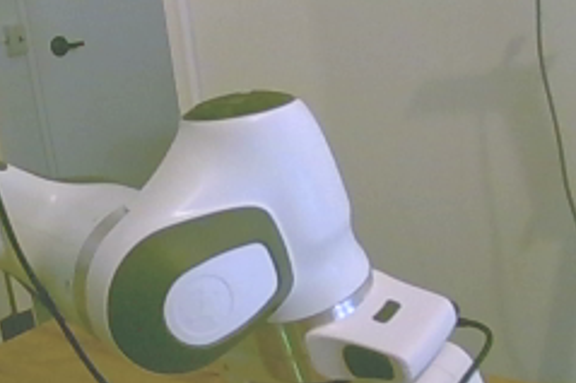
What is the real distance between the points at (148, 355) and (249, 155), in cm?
12.3
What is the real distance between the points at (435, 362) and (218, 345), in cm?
13.8
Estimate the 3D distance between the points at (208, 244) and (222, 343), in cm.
5.6
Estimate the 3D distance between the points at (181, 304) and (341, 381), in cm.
14.5
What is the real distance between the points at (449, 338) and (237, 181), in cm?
16.9
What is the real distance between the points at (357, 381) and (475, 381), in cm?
7.1
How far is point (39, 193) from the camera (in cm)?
59.5
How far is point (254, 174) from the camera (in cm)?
53.8
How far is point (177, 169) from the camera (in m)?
0.54
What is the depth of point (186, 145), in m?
0.55
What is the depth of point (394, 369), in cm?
55.4
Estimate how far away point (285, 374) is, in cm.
59.8
